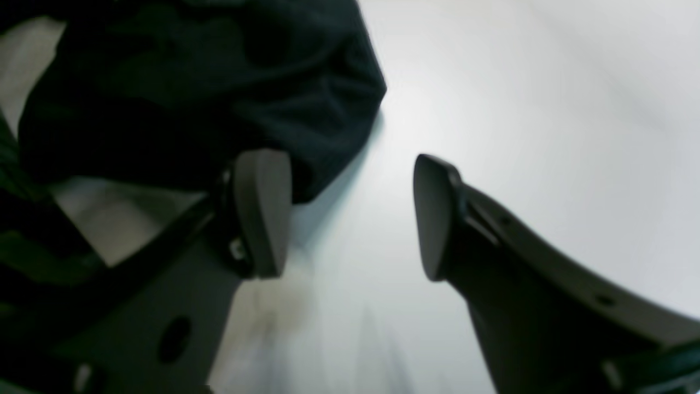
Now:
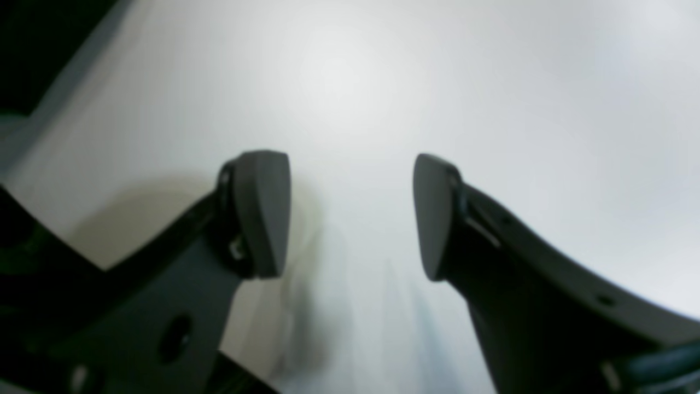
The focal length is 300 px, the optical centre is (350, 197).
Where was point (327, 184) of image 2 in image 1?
[442, 344]
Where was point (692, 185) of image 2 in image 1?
out of view
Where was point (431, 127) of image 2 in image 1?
hidden
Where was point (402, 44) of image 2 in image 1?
[520, 193]
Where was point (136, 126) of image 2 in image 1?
hidden
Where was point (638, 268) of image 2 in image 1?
out of view
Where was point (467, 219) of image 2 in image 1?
on the gripper
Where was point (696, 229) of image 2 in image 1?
out of view
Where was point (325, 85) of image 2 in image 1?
hidden
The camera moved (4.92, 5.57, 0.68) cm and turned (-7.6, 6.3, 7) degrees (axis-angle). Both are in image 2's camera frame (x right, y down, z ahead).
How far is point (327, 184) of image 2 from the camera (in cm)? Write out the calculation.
Match in image 1: (442, 344)
Lens distortion: small
Without the rotation = (442, 344) rotated by (7.6, -6.3, -7) degrees = (417, 285)
Disparity in y = 285 - 184 = 101 px
Pixels from centre = 285 - 197 = 88 px
Depth = (focal length × move down - pixels from centre × move ahead) / disparity = (300 × 5.57 - 88 × 0.68) / 101 = (1671 - 59.84) / 101 = 1611.16 / 101 = 16.0 cm
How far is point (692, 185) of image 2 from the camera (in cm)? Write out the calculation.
Match in image 1: out of view, so can't triangulate
Depth ≈ 16.3 cm
